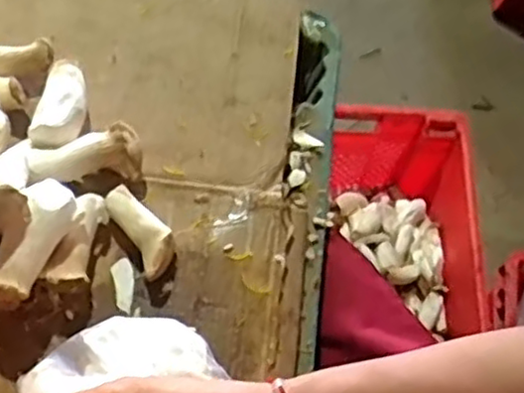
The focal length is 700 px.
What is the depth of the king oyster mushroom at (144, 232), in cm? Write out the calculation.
Opposite edges: (117, 186), (167, 270)
Actual span ~ 8.8 cm
Span in the image = sqrt((167 - 117)**2 + (270 - 186)**2) = 98 px
Distance = focal length * actual span / span in the image = 700 * 8.8 / 98 = 62.9 cm
